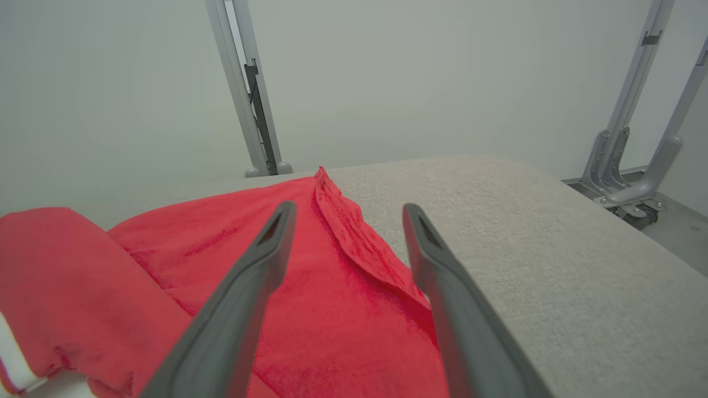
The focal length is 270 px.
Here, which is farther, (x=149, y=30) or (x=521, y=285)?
(x=149, y=30)

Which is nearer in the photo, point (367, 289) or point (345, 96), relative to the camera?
point (367, 289)

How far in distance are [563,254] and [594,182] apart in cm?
89.6

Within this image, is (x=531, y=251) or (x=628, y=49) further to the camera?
(x=628, y=49)

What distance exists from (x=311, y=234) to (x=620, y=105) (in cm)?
101.0

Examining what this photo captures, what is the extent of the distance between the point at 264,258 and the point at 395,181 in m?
0.296

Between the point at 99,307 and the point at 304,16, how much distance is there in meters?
0.640

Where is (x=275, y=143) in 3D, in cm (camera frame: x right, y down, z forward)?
(-21.1, -20.0, 71.6)

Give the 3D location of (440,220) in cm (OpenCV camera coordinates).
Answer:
(8.6, 0.1, 27.5)

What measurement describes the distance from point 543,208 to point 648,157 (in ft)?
3.128

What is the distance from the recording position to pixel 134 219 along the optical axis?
10.36 inches

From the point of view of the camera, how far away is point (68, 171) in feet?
2.193

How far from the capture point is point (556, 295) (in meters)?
0.193

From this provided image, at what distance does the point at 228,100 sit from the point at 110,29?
25.8cm

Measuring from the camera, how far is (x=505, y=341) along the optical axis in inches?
2.38

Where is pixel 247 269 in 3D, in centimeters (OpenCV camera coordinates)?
(-3.1, 1.4, 7.8)

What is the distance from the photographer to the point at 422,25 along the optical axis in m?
0.609

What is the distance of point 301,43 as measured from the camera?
602mm

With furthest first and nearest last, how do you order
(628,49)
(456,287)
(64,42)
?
(628,49) > (64,42) > (456,287)

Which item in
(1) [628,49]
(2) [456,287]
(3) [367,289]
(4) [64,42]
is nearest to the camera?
(2) [456,287]

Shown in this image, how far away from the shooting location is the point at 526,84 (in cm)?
70.5

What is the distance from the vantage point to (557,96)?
0.731m

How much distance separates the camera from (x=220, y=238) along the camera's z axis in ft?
0.839
